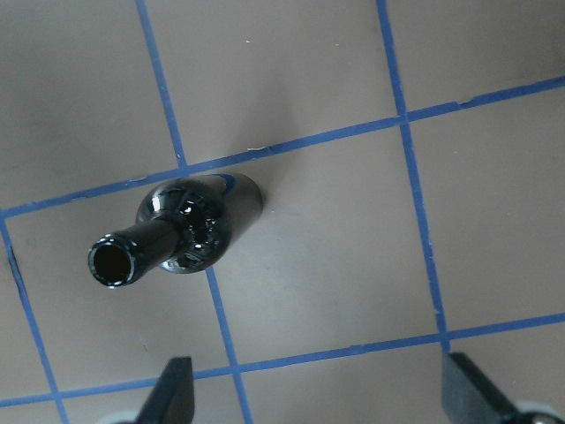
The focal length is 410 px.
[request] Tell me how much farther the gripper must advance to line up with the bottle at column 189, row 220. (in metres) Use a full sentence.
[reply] Moving straight along its axis, the tool tip reaches the level of the bottle at column 189, row 220 after 0.125 m.
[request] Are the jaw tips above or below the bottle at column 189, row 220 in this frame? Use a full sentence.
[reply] In the frame, the jaw tips are below the bottle at column 189, row 220.
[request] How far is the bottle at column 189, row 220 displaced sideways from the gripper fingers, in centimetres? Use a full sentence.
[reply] The sideways correction needed to align the end effector with the bottle at column 189, row 220 is 7.8 cm to the left.
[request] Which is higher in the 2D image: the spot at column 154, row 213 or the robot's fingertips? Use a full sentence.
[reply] In the 2D image, the spot at column 154, row 213 appears higher than the robot's fingertips.
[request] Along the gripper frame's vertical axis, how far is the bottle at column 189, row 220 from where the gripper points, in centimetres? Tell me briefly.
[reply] Move 4.2 cm up.
